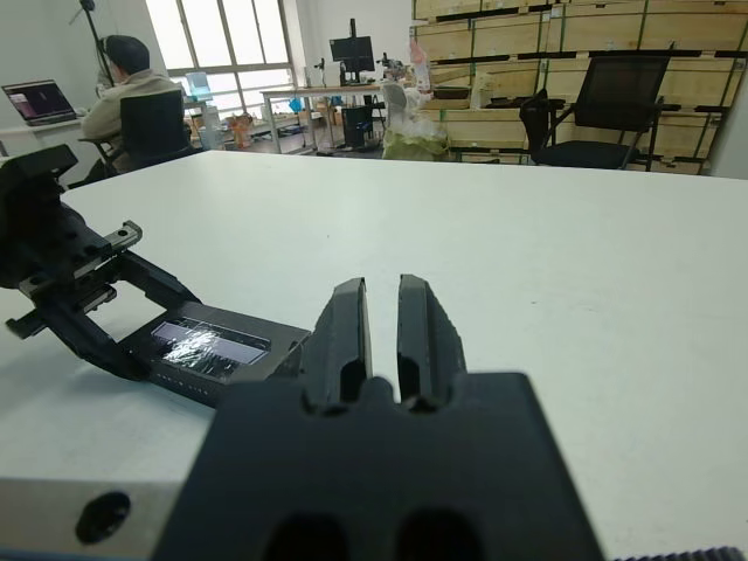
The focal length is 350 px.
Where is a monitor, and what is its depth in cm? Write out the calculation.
Location: (348, 49)
Edges: (333, 56), (372, 53)
Span in the image = √((372 - 333)² + (56 - 53)²) = 39 px
Actual span ≈ 36.3 cm
Depth = focal length × actual span / span in the image = 350 × 36.3 / 39 = 325.8 cm
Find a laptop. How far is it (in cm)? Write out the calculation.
Location: (40, 102)
Edges: (36, 82), (42, 124)
Span in the image = √((42 - 36)² + (124 - 82)²) = 42 px
Actual span ≈ 23.5 cm
Depth = focal length × actual span / span in the image = 350 × 23.5 / 42 = 195.8 cm
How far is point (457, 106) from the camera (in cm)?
239.1
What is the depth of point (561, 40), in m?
1.982
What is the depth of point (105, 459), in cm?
17.4
